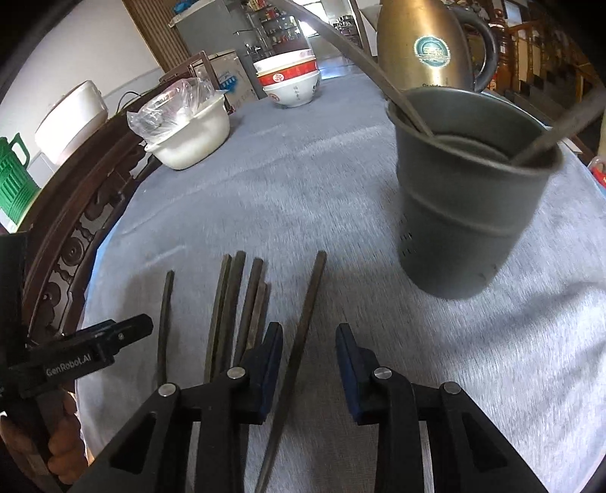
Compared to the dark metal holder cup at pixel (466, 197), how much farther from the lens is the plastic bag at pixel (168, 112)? 20.6 centimeters
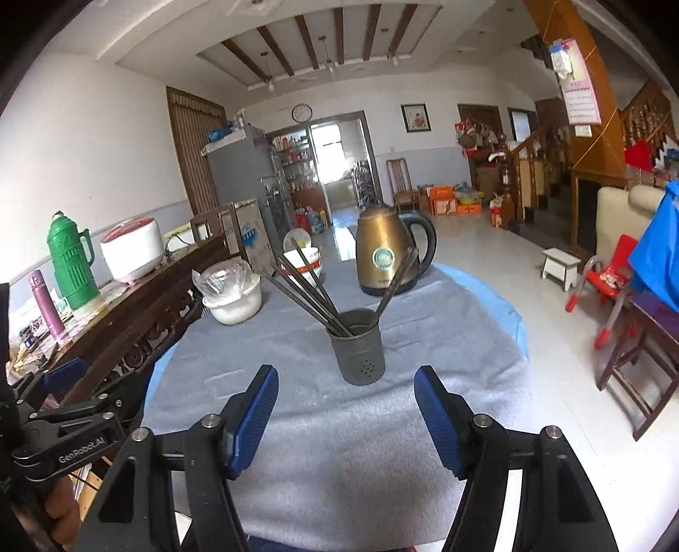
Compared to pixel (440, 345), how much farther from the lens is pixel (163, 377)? 6.7 centimeters
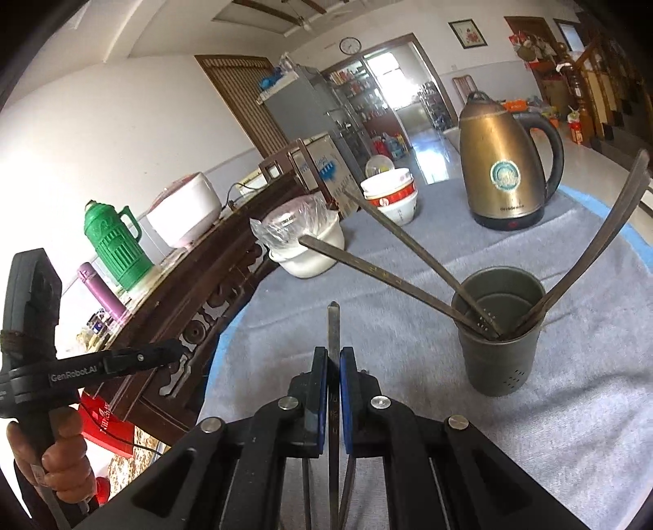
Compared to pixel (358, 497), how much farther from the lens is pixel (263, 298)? 42.3 centimeters
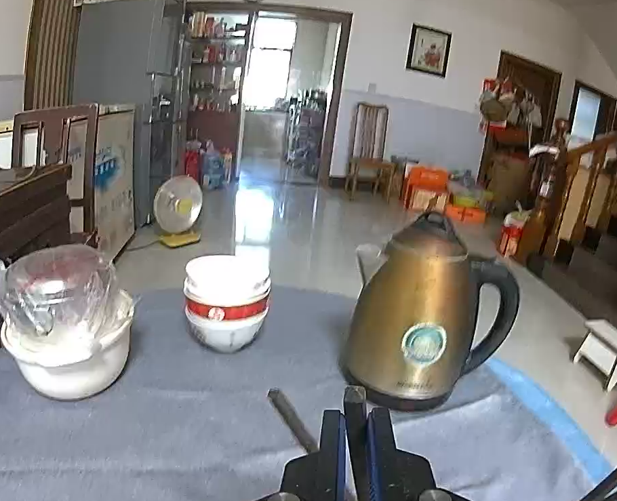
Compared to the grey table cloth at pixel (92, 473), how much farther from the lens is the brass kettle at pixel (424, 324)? 10.9 centimeters
